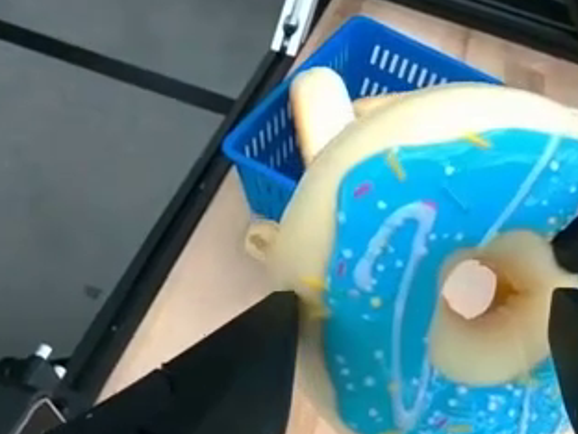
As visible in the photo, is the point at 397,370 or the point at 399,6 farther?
the point at 399,6

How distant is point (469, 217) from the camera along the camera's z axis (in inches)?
3.96

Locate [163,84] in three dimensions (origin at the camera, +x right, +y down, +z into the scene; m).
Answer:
(-0.334, -0.364, 1.736)

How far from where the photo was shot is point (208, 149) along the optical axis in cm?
38.6

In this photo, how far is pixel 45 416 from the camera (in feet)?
0.790

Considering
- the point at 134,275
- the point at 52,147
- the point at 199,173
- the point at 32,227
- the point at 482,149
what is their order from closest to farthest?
the point at 482,149 → the point at 134,275 → the point at 199,173 → the point at 32,227 → the point at 52,147

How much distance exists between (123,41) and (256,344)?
1.879m

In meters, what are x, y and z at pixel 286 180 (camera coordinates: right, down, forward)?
(0.000, -0.018, 0.308)

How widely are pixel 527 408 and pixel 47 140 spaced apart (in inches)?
63.03

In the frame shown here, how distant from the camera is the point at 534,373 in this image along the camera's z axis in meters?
0.113

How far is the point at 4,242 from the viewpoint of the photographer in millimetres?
1380

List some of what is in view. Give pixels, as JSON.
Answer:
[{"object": "blue-iced doughnut", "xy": [443, 308]}]

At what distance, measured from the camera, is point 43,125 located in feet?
5.256

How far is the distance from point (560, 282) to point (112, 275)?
4.285 ft

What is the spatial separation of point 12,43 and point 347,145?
1889 millimetres

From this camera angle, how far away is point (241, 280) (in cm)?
33.1

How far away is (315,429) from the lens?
28.6cm

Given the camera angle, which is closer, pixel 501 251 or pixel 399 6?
pixel 501 251
